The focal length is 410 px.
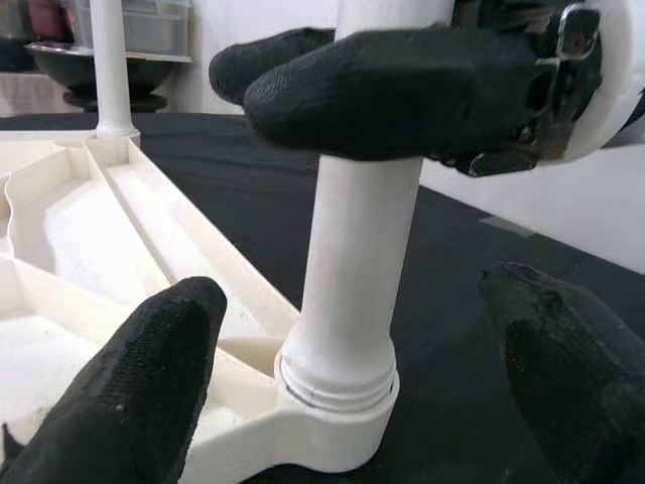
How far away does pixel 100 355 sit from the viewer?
0.065 m

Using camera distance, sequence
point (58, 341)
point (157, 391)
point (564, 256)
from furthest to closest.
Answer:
point (564, 256), point (58, 341), point (157, 391)

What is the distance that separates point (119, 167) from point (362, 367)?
456 millimetres

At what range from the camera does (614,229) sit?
0.453 meters

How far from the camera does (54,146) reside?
0.452m

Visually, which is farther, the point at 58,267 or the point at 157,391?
the point at 58,267

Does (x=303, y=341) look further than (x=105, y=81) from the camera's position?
No

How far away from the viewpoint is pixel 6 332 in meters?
0.216

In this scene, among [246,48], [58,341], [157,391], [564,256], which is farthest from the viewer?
[564,256]

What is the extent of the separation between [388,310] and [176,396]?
0.357ft

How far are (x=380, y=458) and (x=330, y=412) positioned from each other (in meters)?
0.041

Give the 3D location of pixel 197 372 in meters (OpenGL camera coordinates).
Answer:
(-0.025, -0.026, -0.077)

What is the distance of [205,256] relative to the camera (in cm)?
31.9

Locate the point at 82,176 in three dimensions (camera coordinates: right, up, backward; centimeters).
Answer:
(-27.3, 6.6, -45.4)

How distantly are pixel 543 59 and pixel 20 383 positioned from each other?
0.798ft

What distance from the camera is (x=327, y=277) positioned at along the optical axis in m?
0.157

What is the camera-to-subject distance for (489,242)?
464 mm

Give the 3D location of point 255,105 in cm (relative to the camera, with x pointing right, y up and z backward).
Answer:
(-1.6, 2.9, -9.1)

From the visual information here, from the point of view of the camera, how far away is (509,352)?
8.4 cm

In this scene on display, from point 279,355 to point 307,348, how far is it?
0.068 ft

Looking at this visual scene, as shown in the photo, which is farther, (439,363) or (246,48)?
(439,363)

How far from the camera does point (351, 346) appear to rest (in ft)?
0.539
